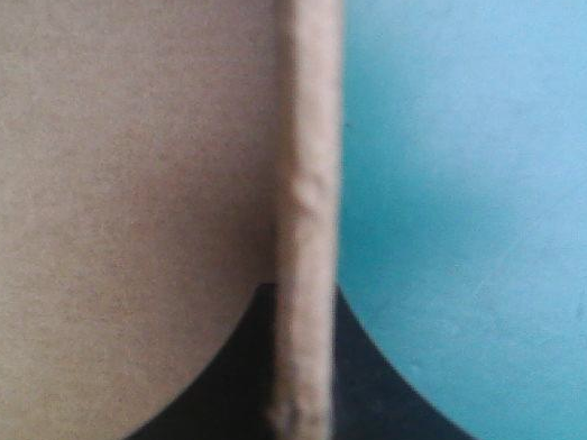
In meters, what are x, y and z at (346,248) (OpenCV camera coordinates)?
(0.015, 0.008, 0.155)

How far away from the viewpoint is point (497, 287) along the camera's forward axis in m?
0.16

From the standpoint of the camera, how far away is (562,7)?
0.451 ft

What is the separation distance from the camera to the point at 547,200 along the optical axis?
0.496ft

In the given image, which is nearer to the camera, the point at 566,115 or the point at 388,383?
the point at 388,383

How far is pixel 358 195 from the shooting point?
0.496 feet

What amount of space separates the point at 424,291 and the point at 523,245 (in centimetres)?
3.0

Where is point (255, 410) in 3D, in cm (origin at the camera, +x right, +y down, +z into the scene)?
(-0.5, 2.5, 7.5)

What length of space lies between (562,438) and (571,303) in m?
0.04

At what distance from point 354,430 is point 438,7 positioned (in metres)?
0.11

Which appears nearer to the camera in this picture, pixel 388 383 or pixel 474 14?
pixel 388 383

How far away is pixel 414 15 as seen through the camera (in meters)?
0.14

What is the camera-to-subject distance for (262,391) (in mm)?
80

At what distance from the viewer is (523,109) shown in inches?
5.72

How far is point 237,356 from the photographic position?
90 millimetres

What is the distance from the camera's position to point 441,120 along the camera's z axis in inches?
5.82

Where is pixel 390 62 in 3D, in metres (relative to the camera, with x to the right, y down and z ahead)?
(0.025, -0.042, 0.144)

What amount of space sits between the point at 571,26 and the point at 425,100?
0.04 metres

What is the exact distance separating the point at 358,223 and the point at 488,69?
5.3 centimetres
